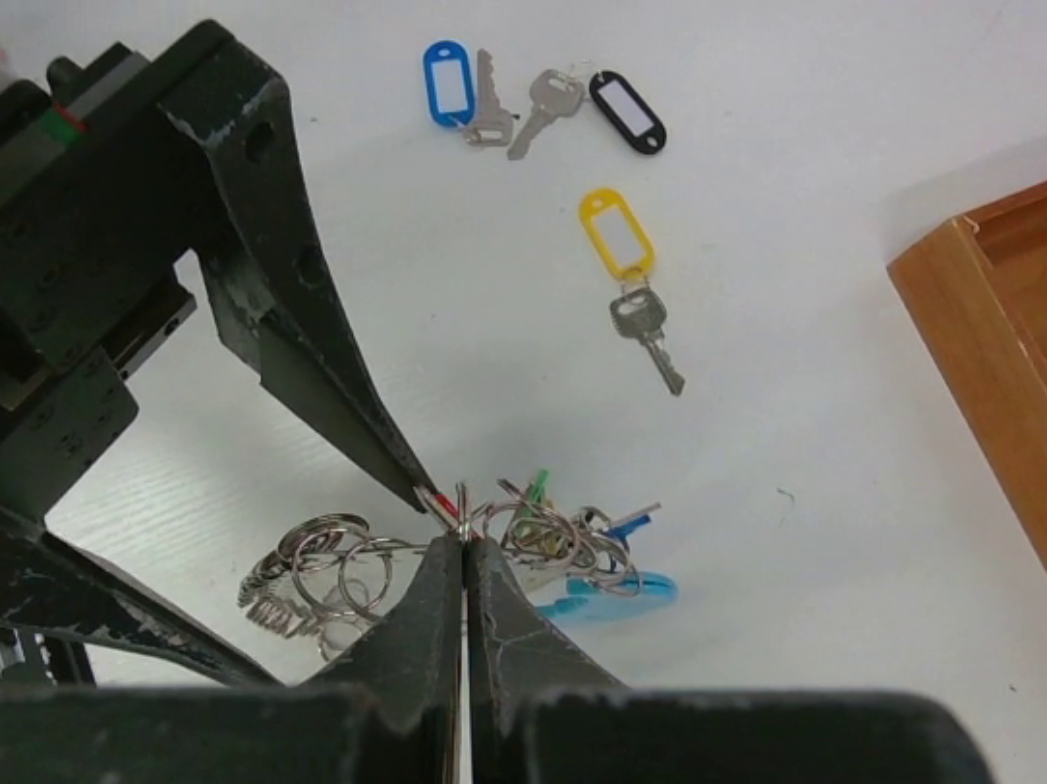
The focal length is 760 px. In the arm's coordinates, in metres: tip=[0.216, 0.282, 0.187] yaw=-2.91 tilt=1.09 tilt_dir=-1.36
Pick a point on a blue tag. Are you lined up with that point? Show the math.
Blue tag: at (449, 78)
Spot straight below the gripper: (455, 589)
Error right in the picture: about -0.004 m
Error up in the picture: about 0.245 m
Picture right, in the arm's axes = (cos(yaw), sin(yaw)) = (cos(-2.91), sin(-2.91)) = (-0.973, -0.230)
Picture up, in the arm's axes = (-sin(yaw), cos(yaw)) = (0.230, -0.973)
Move = error right * picture right + error up * picture up = -0.004 * (-0.973, -0.230) + 0.245 * (0.230, -0.973) = (0.060, -0.237) m
New position = tip + move = (0.216, 0.282) + (0.060, -0.237) = (0.276, 0.045) m
Length of the move = sqrt(0.060^2 + (-0.237)^2) = 0.244 m
Lined up (within 0.02 m)? 0.244 >= 0.02, so no
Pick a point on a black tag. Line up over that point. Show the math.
Black tag: at (617, 97)
Spot straight below the gripper: (455, 589)
Error right in the picture: about 0.077 m
Error up in the picture: about 0.234 m
Picture right, in the arm's axes = (cos(yaw), sin(yaw)) = (cos(-2.91), sin(-2.91)) = (-0.973, -0.230)
Picture up, in the arm's axes = (-sin(yaw), cos(yaw)) = (0.230, -0.973)
Move = error right * picture right + error up * picture up = 0.077 * (-0.973, -0.230) + 0.234 * (0.230, -0.973) = (-0.021, -0.245) m
New position = tip + move = (0.216, 0.282) + (-0.021, -0.245) = (0.195, 0.037) m
Length of the move = sqrt((-0.021)^2 + (-0.245)^2) = 0.246 m
Lined up to begin with (within 0.02 m)? 0.246 >= 0.02, so no
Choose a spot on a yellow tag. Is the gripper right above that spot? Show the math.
Yellow tag: at (624, 250)
Spot straight below the gripper: (455, 589)
Error right in the picture: about 0.078 m
Error up in the picture: about 0.156 m
Picture right, in the arm's axes = (cos(yaw), sin(yaw)) = (cos(-2.91), sin(-2.91)) = (-0.973, -0.230)
Picture up, in the arm's axes = (-sin(yaw), cos(yaw)) = (0.230, -0.973)
Move = error right * picture right + error up * picture up = 0.078 * (-0.973, -0.230) + 0.156 * (0.230, -0.973) = (-0.040, -0.170) m
New position = tip + move = (0.216, 0.282) + (-0.040, -0.170) = (0.176, 0.112) m
Length of the move = sqrt((-0.040)^2 + (-0.170)^2) = 0.175 m
Lined up (within 0.02 m)? 0.175 >= 0.02, so no
